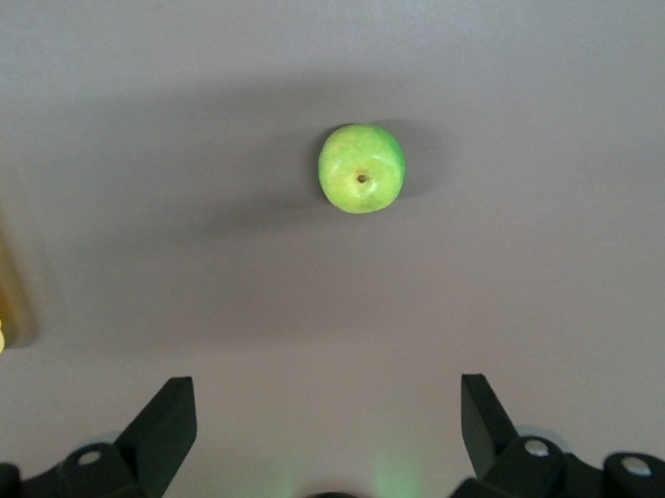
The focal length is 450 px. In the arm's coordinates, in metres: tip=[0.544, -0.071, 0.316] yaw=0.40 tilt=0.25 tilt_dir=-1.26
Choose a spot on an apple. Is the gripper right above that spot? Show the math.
Apple: at (361, 159)
Spot straight below the gripper: (348, 186)
Gap right in the picture ≈ 0.011 m
Gap up in the picture ≈ 0.024 m
Picture right, in the arm's axes = (cos(yaw), sin(yaw)) = (cos(0.40), sin(0.40)) = (0.921, 0.389)
Picture up, in the arm's axes = (-sin(yaw), cos(yaw)) = (-0.389, 0.921)
Move = gap right · picture right + gap up · picture up = 0.011 · (0.921, 0.389) + 0.024 · (-0.389, 0.921) = (0.001, 0.026) m
Target = tip + move = (0.544, -0.071) + (0.001, 0.026) = (0.545, -0.045) m
Distance to move = √(0.001² + 0.026²) = 0.026 m
Lined up (within 0.02 m)? 0.026 ≥ 0.02, so no
